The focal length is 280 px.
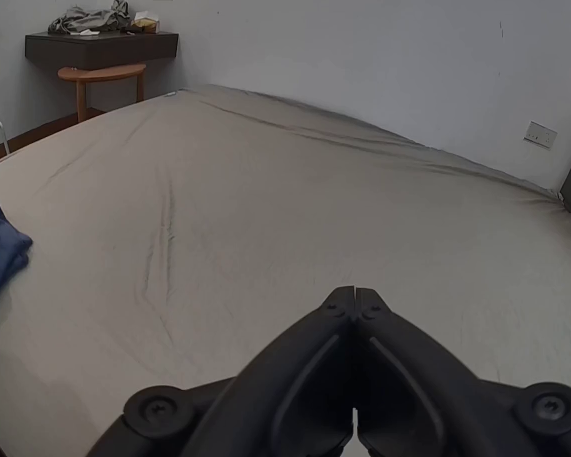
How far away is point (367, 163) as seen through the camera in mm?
900

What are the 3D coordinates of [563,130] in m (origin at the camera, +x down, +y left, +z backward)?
(-0.418, -1.329, -0.852)

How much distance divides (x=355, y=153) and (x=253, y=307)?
2.314ft

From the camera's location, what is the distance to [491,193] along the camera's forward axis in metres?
0.88

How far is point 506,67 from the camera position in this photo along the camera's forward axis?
2.723 feet

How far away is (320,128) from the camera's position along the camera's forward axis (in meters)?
1.08

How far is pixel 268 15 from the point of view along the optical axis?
1.09 metres

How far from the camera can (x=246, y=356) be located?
1.201 ft

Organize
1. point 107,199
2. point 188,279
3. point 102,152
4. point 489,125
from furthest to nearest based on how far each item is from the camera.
1. point 489,125
2. point 102,152
3. point 107,199
4. point 188,279

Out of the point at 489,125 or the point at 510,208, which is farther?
the point at 489,125

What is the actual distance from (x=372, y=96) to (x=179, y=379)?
125.1 centimetres

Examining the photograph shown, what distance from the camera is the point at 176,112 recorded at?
3.255ft

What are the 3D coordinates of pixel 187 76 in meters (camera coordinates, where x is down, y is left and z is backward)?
(-0.825, 0.606, -1.433)

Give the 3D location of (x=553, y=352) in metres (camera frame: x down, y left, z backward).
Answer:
(0.281, -0.483, -0.352)

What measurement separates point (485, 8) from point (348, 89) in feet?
2.45

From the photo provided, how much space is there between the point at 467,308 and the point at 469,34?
1124mm

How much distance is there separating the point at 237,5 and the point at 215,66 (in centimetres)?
34.6

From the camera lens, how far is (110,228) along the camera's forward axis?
1.626 feet

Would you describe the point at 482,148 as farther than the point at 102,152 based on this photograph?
Yes

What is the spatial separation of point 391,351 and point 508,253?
2.503ft

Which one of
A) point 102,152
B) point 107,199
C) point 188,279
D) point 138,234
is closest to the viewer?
point 188,279

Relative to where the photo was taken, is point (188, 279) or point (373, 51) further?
point (373, 51)

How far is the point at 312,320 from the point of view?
0.09 meters
